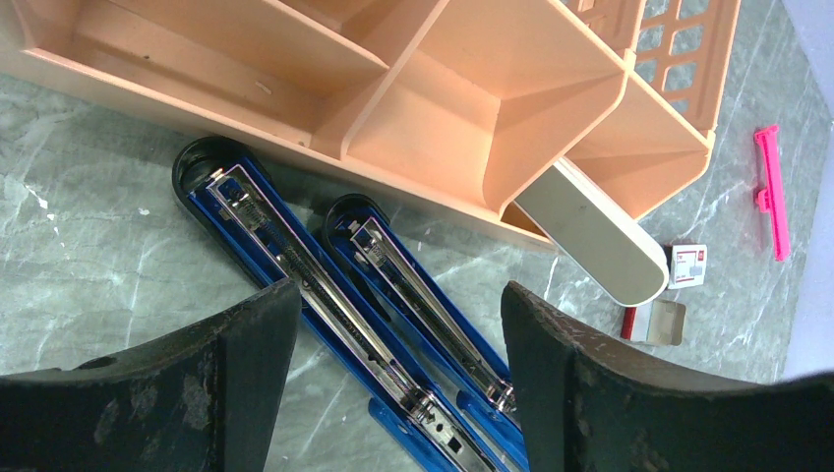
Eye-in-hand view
In the photo, the organizer at (x=427, y=98) is found to the right of the gripper.
Only counting the approach direction, the box at (x=687, y=255) is forward of the fingertip plane by 6 inches.
In the photo, the box at (x=687, y=255) is found to the right of the gripper.
